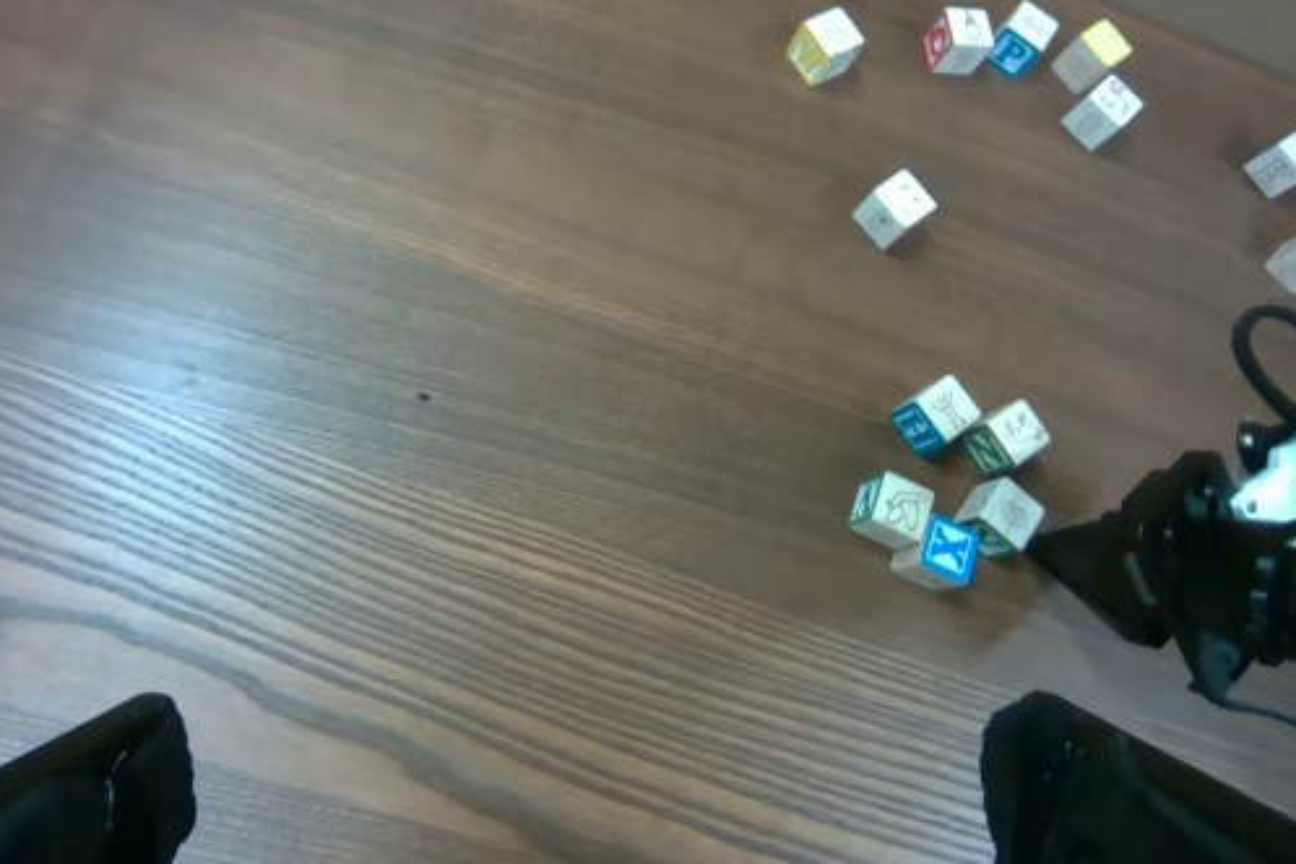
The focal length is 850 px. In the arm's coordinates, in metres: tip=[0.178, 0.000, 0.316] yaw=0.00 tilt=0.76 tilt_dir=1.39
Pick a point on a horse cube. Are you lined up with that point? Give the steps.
Horse cube: pixel (940, 412)
Where the gripper would land if lowered straight down: (479, 700)
Gap right in the image ≈ 0.242 m
Gap up in the image ≈ 0.154 m
Image right, in the arm's axes = (cos(yaw), sin(yaw)) = (cos(0.00), sin(0.00)) = (1.000, 0.000)
Image up, in the arm's axes = (-sin(yaw), cos(yaw)) = (0.000, 1.000)
Move = gap right × image right + gap up × image up = 0.242 × (1.000, 0.000) + 0.154 × (0.000, 1.000) = (0.242, 0.154) m
Target = tip + move = (0.178, 0.000) + (0.242, 0.154) = (0.420, 0.154) m
Length of the move = √(0.242² + 0.154²) = 0.287 m
Lined up (within 0.02 m)? 0.287 ≥ 0.02, so no
